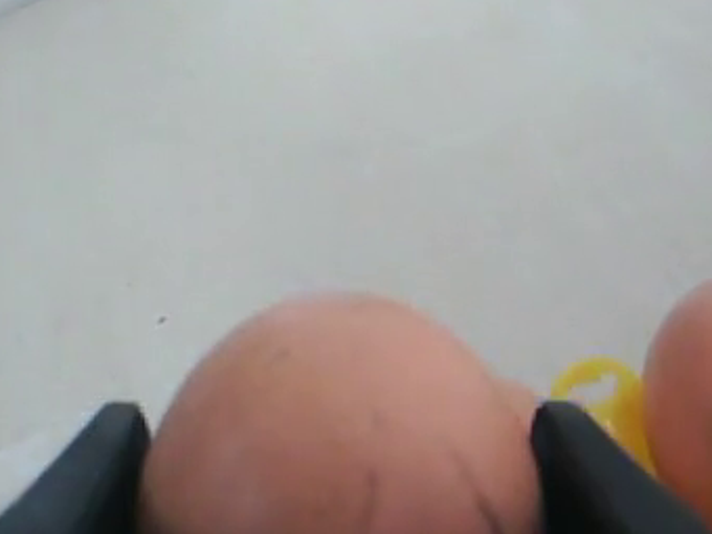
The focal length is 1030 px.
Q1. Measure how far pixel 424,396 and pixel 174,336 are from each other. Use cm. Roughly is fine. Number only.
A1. 24

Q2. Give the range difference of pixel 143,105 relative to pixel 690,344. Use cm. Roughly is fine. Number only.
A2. 29

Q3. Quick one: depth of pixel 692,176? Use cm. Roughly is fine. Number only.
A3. 30

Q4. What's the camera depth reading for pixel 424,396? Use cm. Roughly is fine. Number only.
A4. 10

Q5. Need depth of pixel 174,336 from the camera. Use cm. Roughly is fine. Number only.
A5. 33

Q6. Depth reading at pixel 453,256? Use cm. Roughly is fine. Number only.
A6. 31

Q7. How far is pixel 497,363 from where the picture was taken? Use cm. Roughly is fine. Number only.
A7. 27

